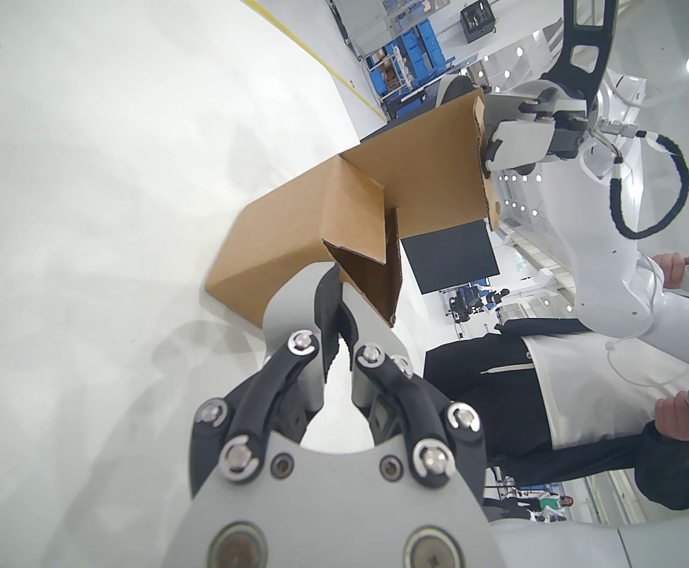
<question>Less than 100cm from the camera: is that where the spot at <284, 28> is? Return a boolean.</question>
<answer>false</answer>
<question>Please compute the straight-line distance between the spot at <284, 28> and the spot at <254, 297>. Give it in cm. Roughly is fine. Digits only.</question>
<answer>310</answer>
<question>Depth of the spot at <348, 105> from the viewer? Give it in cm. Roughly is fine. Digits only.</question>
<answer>326</answer>
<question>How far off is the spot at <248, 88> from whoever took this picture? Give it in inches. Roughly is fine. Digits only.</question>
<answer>10</answer>
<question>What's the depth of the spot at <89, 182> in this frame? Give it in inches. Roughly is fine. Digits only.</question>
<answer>4</answer>
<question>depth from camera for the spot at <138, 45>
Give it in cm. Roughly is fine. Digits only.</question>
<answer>15</answer>
